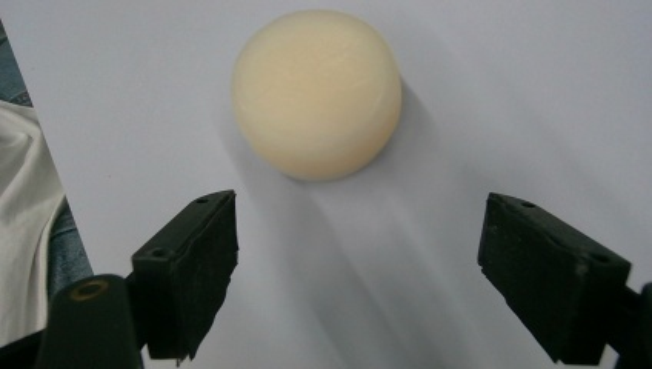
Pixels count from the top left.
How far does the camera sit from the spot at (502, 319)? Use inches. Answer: 4.9 in
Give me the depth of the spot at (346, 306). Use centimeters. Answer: 13.2 cm
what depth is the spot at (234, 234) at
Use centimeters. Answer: 9.1 cm
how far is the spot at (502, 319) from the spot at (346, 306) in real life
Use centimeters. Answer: 5.9 cm
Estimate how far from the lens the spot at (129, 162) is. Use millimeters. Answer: 158 mm
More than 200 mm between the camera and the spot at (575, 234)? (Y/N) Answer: N
